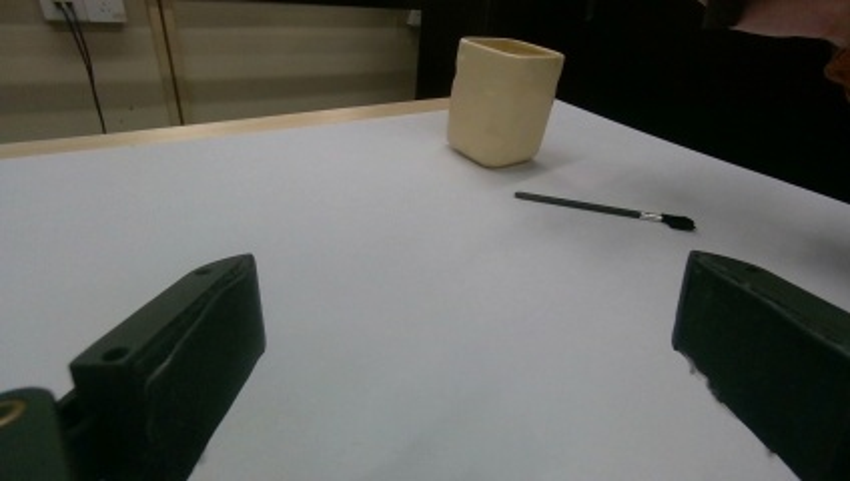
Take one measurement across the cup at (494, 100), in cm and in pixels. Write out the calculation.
Real span ≈ 9.7 cm
Edge pixels: (452, 90), (547, 114)
Span in the image = √((547 - 452)² + (114 - 90)²) = 98 px
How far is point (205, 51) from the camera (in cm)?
130.8
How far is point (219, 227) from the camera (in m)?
0.30
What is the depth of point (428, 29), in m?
1.33
